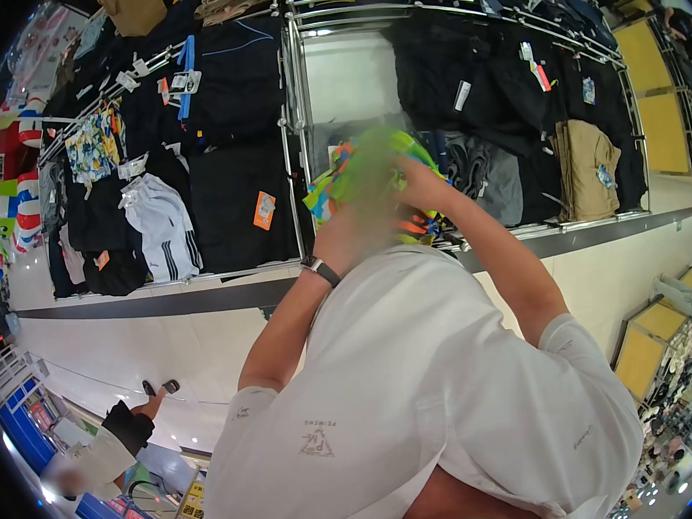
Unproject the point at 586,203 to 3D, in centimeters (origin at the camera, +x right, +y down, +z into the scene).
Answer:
(81.6, -18.6, 61.5)

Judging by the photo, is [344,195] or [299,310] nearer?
[299,310]

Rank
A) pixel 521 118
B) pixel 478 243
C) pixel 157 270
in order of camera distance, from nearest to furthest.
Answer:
pixel 478 243 → pixel 521 118 → pixel 157 270

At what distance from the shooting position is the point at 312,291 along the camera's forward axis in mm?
417

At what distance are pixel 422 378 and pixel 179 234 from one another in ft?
2.456

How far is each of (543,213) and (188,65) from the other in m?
1.177

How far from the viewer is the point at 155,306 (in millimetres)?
1773

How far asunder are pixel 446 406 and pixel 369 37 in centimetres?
94.1

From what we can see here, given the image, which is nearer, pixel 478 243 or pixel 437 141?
pixel 478 243

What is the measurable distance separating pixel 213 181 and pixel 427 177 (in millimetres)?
572

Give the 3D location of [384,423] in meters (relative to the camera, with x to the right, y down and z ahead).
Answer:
(0.029, 0.132, 0.184)

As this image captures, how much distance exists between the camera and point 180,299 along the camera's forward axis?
170.7 cm

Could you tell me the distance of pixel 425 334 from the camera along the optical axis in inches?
10.15

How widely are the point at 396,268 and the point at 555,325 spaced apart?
23.9 centimetres

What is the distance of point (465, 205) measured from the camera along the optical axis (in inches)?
15.79

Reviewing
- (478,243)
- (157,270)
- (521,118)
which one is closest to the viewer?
(478,243)

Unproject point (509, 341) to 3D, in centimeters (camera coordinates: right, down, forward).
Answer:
(16.7, 8.6, 22.8)

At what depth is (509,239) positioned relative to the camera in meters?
0.358

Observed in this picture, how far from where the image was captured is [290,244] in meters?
0.673

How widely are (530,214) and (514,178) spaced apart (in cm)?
22.0

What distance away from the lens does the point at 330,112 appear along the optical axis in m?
0.704

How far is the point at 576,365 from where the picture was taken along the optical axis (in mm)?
174

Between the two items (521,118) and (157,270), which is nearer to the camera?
(521,118)
